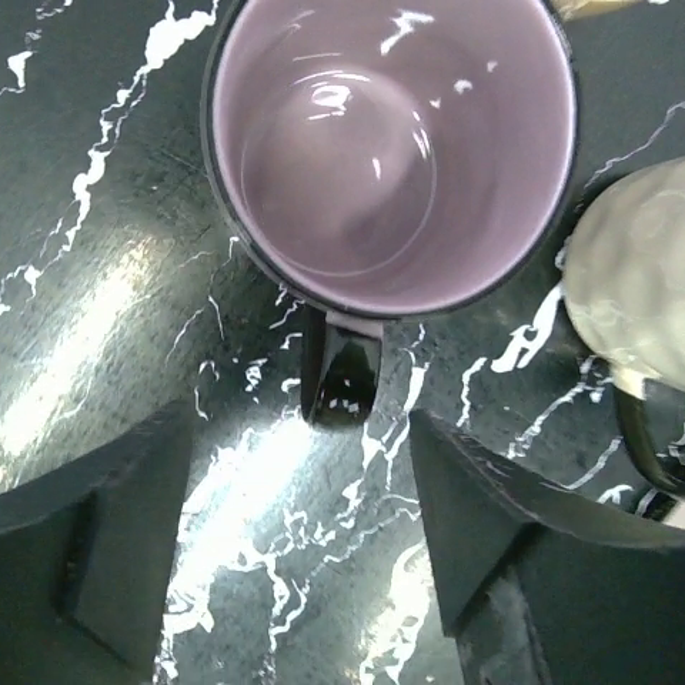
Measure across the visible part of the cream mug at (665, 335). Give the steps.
Actual span ~ 11.1 cm
Endpoints: (665, 163), (665, 491)
Span in the image = 491 - 163 = 328 px
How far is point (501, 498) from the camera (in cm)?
8.6
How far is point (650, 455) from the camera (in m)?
0.19
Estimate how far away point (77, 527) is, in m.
0.07
